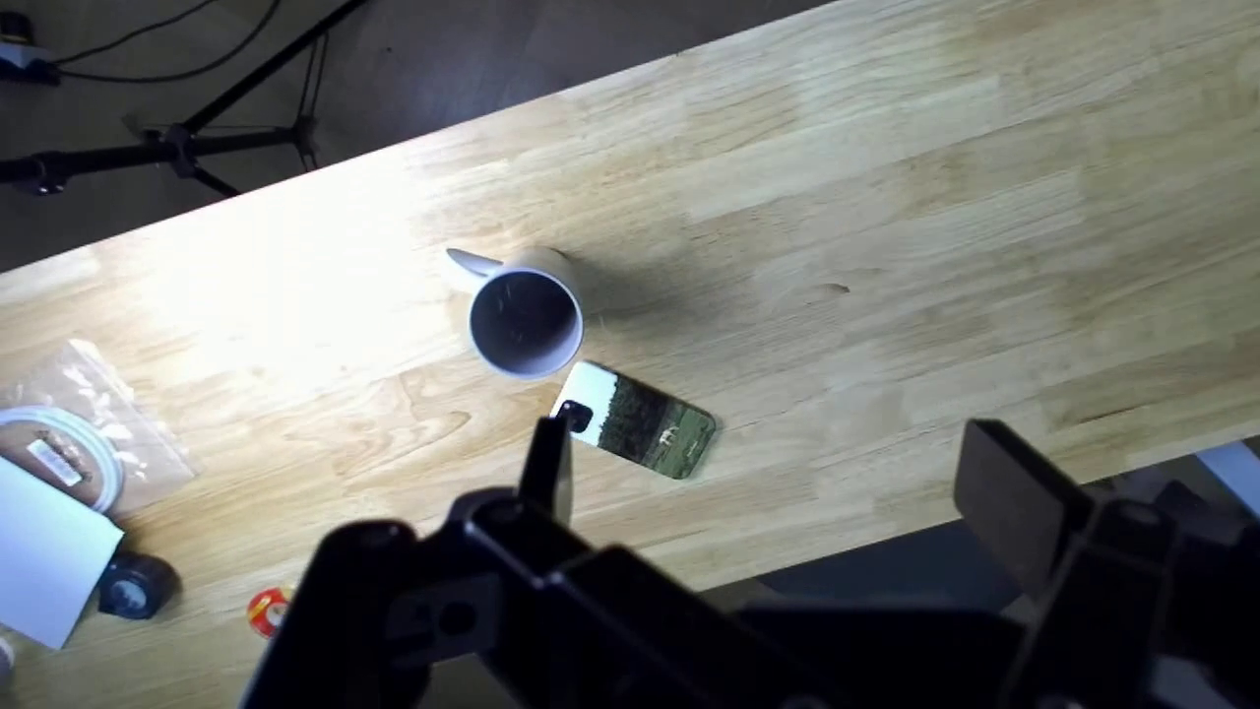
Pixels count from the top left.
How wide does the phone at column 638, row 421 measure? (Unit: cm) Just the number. 7.6
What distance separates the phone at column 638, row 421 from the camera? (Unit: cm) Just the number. 68.6
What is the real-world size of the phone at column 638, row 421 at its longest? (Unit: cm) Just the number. 15.0
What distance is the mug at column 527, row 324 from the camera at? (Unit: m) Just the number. 0.640
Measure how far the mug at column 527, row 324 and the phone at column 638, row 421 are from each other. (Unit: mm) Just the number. 142
